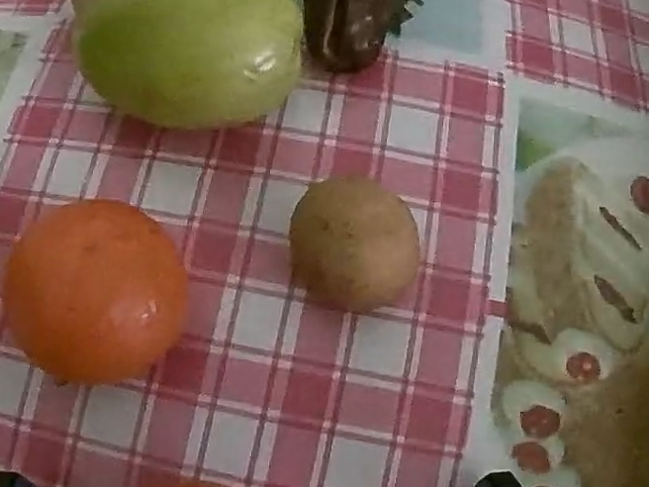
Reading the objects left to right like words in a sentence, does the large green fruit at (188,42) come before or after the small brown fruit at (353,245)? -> before
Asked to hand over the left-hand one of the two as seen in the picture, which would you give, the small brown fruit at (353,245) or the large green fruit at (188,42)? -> the large green fruit
